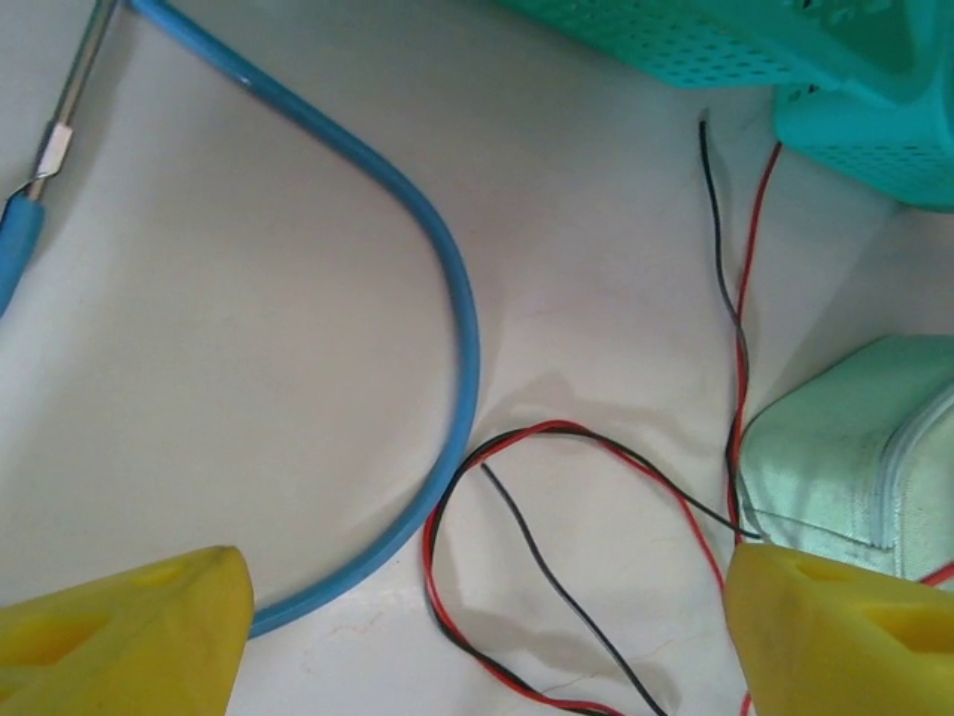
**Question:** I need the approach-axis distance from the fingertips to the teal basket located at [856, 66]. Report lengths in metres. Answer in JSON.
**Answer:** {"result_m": 0.168}

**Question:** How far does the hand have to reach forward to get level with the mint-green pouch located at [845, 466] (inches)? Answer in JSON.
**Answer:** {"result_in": 7.1}

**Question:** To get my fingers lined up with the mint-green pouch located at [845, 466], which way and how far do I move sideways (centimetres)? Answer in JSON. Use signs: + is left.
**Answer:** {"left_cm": -18.8}

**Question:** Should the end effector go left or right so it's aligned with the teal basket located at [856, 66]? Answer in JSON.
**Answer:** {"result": "right"}

